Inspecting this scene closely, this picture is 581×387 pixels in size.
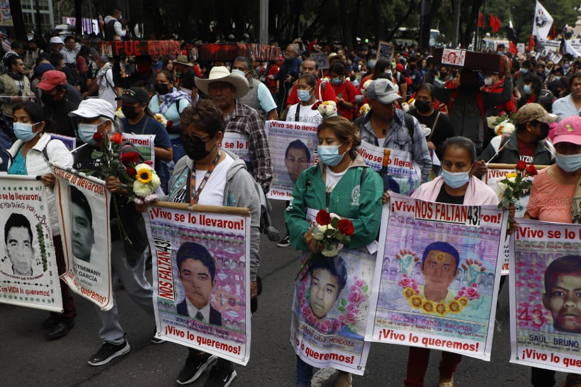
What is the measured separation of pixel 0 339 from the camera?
17.0 ft

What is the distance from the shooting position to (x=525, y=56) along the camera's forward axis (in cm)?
3163

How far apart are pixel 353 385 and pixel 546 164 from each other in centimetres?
246

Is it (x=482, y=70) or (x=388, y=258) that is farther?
(x=482, y=70)

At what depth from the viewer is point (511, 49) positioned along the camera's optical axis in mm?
26495

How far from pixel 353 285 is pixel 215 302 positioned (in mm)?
876

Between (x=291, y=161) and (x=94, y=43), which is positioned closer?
(x=291, y=161)

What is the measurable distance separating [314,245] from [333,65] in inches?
290

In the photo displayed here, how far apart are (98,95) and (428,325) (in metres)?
8.20

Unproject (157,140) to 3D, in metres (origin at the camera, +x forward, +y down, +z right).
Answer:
(5.79, -0.48, -1.22)

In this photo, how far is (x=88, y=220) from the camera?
447 cm

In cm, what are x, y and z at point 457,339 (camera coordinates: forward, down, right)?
(377, 87, 100)

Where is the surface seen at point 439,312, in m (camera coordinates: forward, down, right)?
(3.78, 0.71, 0.89)

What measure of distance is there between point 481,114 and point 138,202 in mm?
4700

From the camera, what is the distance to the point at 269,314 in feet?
18.3

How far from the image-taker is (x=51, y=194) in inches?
183

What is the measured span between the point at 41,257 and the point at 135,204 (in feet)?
3.75

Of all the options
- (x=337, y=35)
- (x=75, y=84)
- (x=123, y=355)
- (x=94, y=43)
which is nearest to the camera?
(x=123, y=355)

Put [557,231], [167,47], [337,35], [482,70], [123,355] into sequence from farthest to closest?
[337,35]
[167,47]
[482,70]
[123,355]
[557,231]

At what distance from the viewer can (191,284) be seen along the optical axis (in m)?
4.04

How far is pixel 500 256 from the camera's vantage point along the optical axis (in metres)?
3.69

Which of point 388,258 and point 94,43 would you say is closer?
point 388,258

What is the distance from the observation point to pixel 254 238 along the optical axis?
3912 mm
